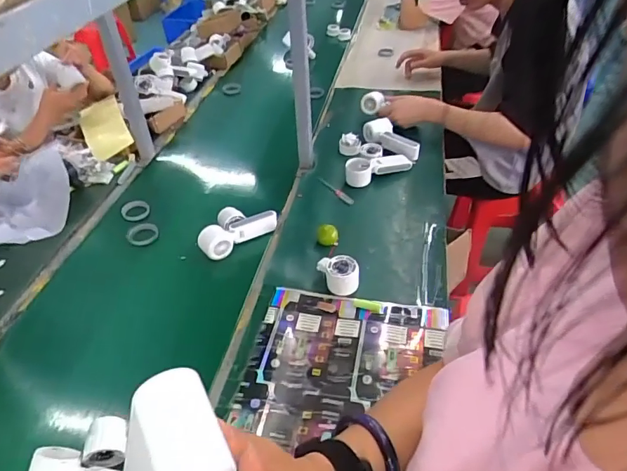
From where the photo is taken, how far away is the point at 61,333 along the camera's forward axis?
95.8 centimetres

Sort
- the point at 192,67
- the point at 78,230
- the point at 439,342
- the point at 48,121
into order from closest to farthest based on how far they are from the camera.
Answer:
the point at 439,342 < the point at 78,230 < the point at 48,121 < the point at 192,67

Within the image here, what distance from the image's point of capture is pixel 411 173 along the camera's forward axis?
108.1 centimetres

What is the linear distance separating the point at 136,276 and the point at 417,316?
1.947 feet

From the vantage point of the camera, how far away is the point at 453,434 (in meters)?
0.304

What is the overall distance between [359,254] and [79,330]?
0.611m

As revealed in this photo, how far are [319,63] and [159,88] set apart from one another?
64.1cm

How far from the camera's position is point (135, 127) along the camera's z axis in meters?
1.206

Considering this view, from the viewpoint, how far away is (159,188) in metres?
1.107

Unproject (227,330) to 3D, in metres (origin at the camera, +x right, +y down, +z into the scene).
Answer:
(-0.197, 0.217, 1.050)

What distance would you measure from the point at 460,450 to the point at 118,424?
0.507 m

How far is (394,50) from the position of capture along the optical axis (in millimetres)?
1587

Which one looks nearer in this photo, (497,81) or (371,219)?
(371,219)

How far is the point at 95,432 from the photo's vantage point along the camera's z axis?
616mm

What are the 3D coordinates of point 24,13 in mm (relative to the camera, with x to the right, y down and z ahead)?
(-188, -145, 300)

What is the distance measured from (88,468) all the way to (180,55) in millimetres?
1251

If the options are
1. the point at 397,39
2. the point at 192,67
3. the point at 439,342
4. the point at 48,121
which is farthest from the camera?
the point at 397,39

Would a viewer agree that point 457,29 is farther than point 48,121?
Yes

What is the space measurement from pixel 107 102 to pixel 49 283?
58.3cm

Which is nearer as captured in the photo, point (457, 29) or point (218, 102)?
point (218, 102)

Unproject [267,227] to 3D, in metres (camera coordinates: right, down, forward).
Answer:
(-0.097, -0.017, 0.964)

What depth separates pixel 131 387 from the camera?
3.345ft

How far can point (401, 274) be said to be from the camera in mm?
853
